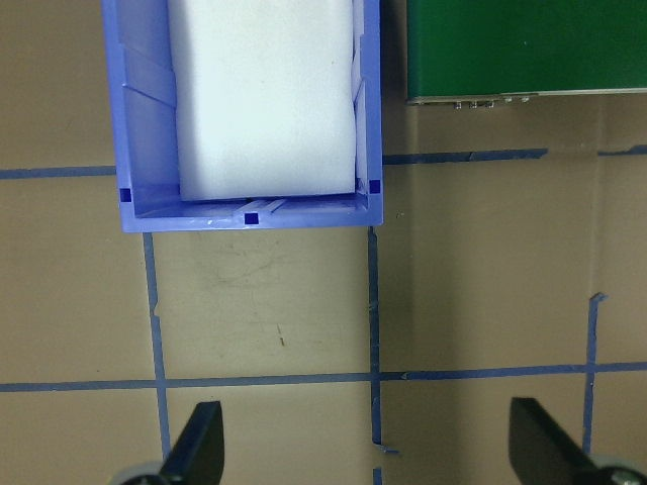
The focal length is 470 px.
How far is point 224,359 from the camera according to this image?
501 mm

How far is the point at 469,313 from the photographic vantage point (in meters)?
0.488

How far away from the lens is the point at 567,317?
0.487 m

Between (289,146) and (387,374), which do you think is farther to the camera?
(387,374)

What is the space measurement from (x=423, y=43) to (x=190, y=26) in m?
0.200

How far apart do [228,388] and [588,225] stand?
0.412m

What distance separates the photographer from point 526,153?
18.33 inches

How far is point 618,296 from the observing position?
19.00 inches

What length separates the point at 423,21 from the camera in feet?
1.218

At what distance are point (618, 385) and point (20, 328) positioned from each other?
64.2cm

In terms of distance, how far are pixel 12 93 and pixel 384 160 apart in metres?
0.375

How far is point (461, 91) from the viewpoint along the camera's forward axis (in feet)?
1.237

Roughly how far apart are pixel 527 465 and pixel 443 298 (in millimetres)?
364

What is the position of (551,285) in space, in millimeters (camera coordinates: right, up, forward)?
(231, -44, 483)

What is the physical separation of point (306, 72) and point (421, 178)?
0.153 meters

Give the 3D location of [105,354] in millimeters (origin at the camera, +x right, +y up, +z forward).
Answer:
(-238, -119, 502)

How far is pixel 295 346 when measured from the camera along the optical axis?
0.496 metres

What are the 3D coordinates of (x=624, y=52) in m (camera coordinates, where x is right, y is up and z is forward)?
(0.237, 0.153, 0.373)

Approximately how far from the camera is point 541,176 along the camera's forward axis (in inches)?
18.43

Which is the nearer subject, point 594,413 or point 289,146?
point 289,146

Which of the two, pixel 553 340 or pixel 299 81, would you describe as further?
pixel 553 340
